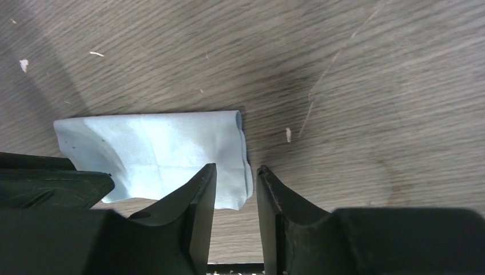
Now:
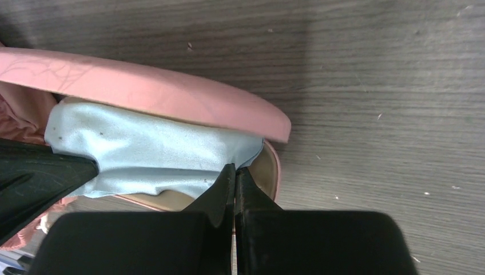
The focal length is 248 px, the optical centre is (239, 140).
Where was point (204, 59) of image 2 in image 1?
out of view
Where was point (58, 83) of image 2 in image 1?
out of view
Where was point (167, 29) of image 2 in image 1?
out of view
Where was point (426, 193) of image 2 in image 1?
out of view
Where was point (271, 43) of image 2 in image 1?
out of view
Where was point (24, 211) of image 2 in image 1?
moved
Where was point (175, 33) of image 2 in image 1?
out of view
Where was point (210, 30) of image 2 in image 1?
out of view
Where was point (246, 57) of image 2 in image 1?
out of view
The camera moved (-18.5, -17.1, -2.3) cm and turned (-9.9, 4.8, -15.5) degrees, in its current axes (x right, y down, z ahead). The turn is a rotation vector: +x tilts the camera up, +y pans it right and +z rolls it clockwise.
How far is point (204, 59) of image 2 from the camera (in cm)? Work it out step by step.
Match in image 1: out of view, so can't triangulate
Depth by eye ≈ 13.4 cm
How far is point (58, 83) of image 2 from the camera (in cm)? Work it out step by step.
Match in image 1: out of view, so can't triangulate
Depth by eye ≈ 8.7 cm
